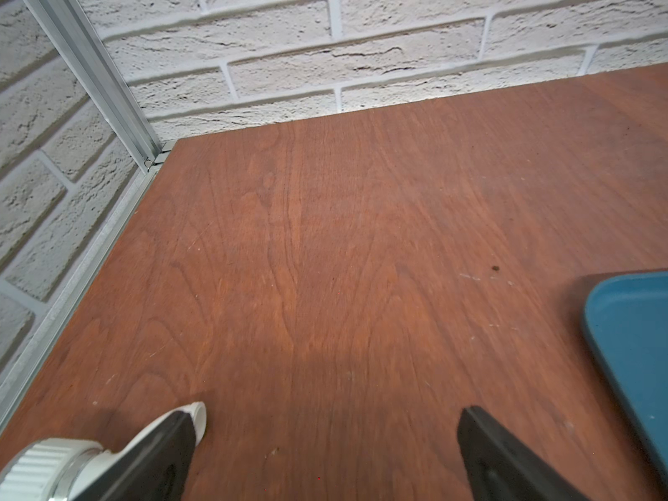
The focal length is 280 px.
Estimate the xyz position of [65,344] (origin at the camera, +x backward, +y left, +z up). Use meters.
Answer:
(-0.213, 0.208, -0.068)

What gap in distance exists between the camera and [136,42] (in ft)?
1.086

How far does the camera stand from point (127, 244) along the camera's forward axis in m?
0.273

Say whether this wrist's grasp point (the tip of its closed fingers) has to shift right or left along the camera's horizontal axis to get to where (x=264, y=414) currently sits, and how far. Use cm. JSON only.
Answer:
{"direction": "left", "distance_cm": 3.9}

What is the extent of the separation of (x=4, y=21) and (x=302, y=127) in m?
0.288

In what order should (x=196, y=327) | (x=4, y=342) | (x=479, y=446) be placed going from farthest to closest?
1. (x=4, y=342)
2. (x=196, y=327)
3. (x=479, y=446)

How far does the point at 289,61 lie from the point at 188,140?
172mm

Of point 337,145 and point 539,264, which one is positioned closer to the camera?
point 539,264

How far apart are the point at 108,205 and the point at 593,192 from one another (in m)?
0.508

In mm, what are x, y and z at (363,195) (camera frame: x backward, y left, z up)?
(-270, -28, 49)

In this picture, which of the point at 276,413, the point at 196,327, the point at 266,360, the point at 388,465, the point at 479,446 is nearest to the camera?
the point at 479,446

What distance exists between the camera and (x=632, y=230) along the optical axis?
0.205m

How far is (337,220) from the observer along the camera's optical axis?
10.00 inches

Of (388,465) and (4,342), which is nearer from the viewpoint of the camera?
(388,465)

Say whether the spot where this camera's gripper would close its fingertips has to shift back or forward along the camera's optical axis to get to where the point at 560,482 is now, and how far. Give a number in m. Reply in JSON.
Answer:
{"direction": "back", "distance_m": 0.033}

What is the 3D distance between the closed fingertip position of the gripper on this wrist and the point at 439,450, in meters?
0.081

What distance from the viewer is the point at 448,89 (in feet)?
1.222

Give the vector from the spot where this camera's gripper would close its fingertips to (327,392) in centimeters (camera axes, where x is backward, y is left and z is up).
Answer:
(-6.8, 0.3, -2.6)

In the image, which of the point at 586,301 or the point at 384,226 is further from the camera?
the point at 384,226

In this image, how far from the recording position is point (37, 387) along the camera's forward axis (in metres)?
0.195

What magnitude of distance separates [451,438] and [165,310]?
21.1 centimetres

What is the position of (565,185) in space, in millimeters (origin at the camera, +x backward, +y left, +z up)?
(-242, -197, 52)

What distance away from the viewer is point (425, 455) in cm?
13.9

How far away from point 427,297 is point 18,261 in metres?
0.357

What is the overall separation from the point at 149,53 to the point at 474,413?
45.8 cm

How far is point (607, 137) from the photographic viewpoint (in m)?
0.275

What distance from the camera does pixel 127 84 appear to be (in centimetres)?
36.1
